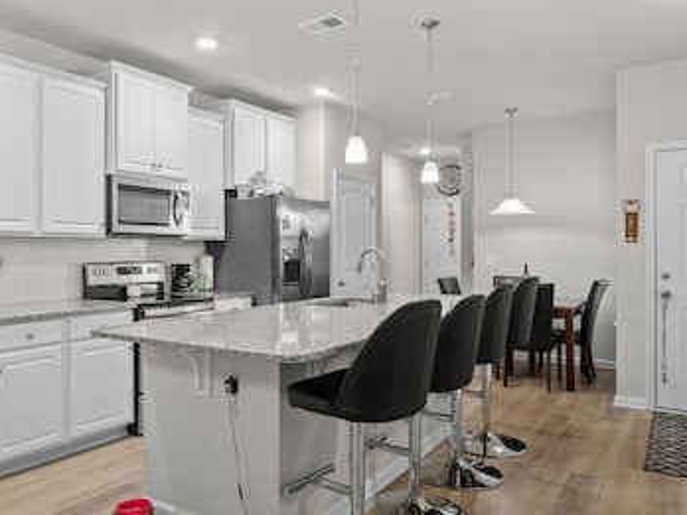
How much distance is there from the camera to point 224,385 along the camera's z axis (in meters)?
2.53

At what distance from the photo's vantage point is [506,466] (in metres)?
3.66

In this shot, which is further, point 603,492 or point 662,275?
point 662,275

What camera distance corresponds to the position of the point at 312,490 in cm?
264

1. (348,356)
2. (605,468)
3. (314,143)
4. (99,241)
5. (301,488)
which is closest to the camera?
(301,488)

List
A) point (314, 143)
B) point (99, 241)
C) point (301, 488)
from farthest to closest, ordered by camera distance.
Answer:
point (314, 143) → point (99, 241) → point (301, 488)

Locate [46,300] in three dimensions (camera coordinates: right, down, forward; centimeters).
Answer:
(-200, 29, 401)

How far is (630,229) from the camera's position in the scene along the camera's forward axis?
5113 mm

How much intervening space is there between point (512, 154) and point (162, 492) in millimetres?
5768

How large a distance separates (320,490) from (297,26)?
282cm

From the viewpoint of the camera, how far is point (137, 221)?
430cm

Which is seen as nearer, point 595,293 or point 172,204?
point 172,204

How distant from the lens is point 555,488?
3.36 meters

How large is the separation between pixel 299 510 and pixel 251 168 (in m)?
3.44

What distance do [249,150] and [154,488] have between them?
3.29 meters

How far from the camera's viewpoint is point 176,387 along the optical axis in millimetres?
2654

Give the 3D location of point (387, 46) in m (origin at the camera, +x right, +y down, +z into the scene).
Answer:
(0.29, -1.48, 4.43)

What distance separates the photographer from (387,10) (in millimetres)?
3799

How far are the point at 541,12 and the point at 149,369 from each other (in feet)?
10.2

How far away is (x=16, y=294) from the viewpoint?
3849 mm

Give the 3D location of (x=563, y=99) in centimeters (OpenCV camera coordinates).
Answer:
(208, -151, 622)

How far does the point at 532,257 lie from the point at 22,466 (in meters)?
5.66

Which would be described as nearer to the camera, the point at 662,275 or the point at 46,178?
the point at 46,178
